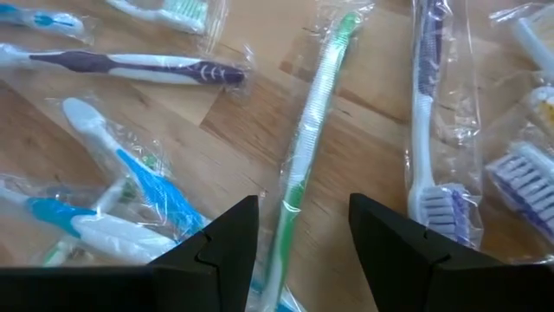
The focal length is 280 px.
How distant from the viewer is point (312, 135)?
0.399ft

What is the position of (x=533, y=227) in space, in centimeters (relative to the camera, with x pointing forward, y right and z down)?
(9.3, 8.4, 2.4)

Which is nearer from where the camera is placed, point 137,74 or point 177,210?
point 177,210

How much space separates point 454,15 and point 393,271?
10.9 cm

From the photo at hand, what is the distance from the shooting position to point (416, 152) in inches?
4.26

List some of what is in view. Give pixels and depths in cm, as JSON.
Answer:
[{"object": "green-and-white toothbrush", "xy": [305, 147], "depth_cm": 12.1}]

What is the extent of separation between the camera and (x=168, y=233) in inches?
4.88

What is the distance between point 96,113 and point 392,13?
0.156 meters

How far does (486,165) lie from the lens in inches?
3.96

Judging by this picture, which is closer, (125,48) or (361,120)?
(361,120)

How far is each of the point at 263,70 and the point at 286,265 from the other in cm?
9.0

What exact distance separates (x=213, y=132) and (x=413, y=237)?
0.331 feet

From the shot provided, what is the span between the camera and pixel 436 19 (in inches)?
4.66

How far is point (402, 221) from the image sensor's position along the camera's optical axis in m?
0.080

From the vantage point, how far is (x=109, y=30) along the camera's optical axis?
0.177 metres

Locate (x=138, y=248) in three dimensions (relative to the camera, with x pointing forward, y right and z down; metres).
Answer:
(0.116, -0.060, 0.038)

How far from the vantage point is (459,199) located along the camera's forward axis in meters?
0.098

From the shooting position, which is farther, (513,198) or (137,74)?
(137,74)
